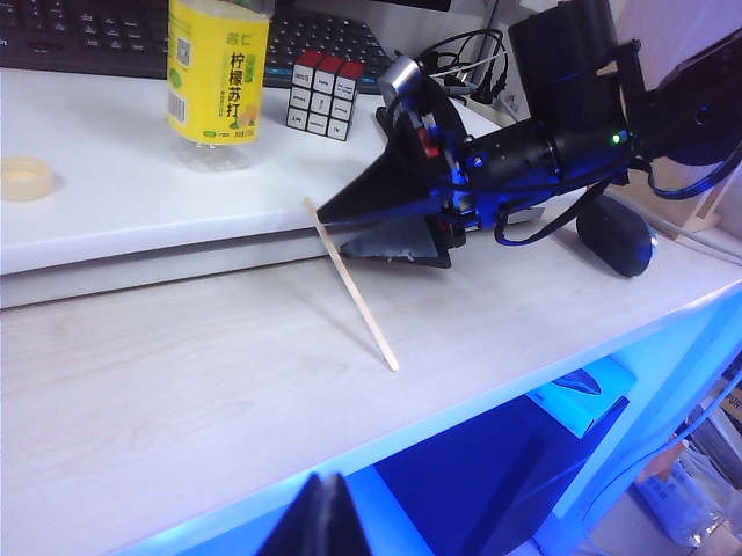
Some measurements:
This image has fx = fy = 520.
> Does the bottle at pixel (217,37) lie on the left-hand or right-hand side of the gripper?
Left
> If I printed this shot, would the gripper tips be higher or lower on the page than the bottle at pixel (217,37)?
Lower
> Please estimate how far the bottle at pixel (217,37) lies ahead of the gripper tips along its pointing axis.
Approximately 0.30 m
